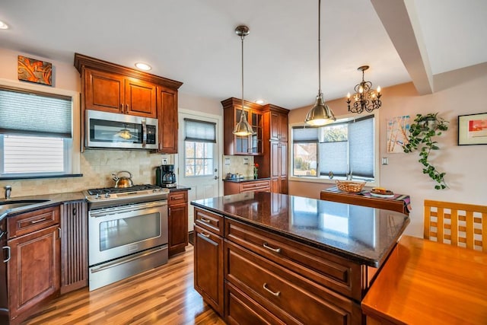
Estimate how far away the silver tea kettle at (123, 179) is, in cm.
275.8
